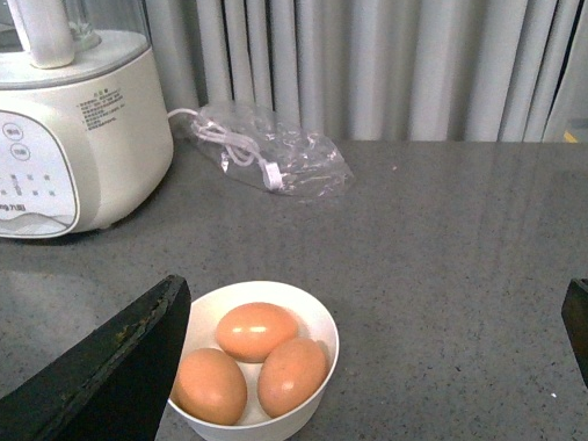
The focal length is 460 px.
- How far from the tips of my gripper is the bowl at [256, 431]?
[A] 7.9 in [B] 19.3 in [C] 12.4 in
- A
- What's the forward offset of the top egg from the fingertips along the tool axis?
[A] 6.1 in [B] 3.0 in
- A
- sideways move needed to align with the top egg?
[A] right by 2.4 in [B] left by 2.4 in
- B
- Up or down in the image to point at the top egg?
[A] up [B] down
- B
